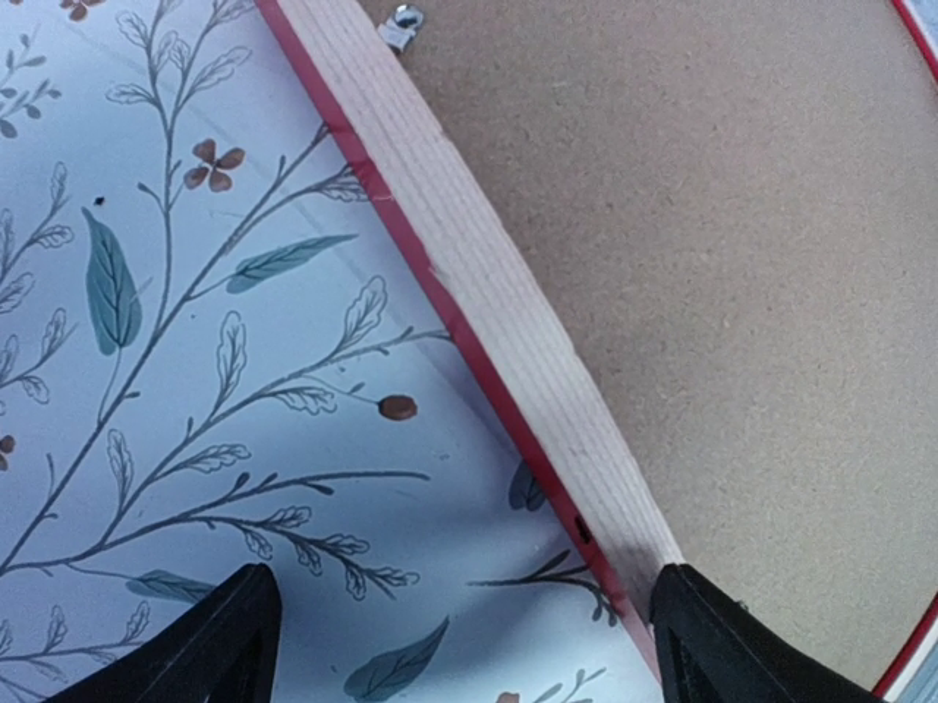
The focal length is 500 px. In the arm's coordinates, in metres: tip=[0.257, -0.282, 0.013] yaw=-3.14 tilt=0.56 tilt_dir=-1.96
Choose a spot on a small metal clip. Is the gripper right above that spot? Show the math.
Small metal clip: at (399, 30)
Spot straight below the gripper: (454, 576)
Error right in the image ≈ -0.015 m
Error up in the image ≈ 0.126 m
Image right, in the arm's axes = (cos(yaw), sin(yaw)) = (cos(-3.14), sin(-3.14)) = (-1.000, -0.002)
Image up, in the arm's axes = (-sin(yaw), cos(yaw)) = (0.002, -1.000)
Move = error right × image right + error up × image up = -0.015 × (-1.000, -0.002) + 0.126 × (0.002, -1.000) = (0.015, -0.126) m
Goal = tip + move = (0.257, -0.282) + (0.015, -0.126) = (0.272, -0.408) m
Distance to move = √(0.015² + (-0.126)²) = 0.127 m
Lined up (within 0.02 m)? 0.127 ≥ 0.02, so no
